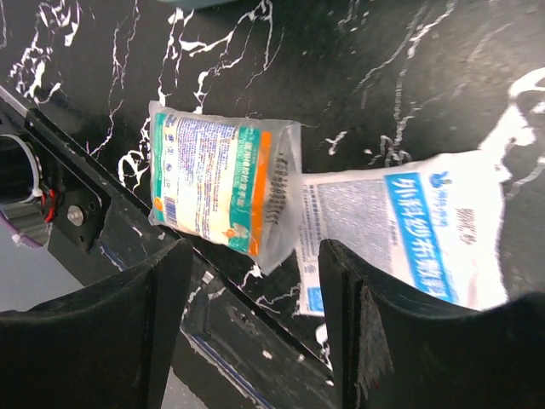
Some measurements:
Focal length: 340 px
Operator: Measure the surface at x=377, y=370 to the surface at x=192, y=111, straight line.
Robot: Roughly 20.9 cm
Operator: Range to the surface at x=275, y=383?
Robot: Roughly 26.4 cm
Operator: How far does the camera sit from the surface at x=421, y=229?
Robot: Roughly 17.1 cm
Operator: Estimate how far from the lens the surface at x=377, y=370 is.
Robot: Roughly 7.3 cm
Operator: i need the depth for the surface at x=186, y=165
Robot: Roughly 21.9 cm
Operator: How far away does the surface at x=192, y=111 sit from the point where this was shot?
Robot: Roughly 23.6 cm
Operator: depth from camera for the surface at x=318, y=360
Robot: Roughly 24.1 cm
